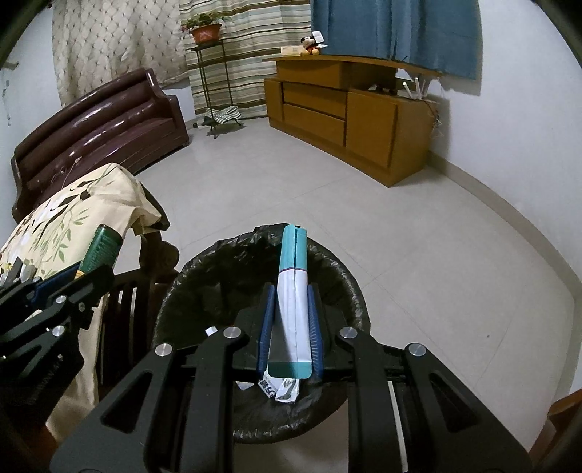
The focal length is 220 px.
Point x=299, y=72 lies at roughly 119 cm from the camera.
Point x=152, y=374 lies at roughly 5 cm from the camera.
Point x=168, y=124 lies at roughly 161 cm from the camera.
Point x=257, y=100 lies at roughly 201 cm from the camera.
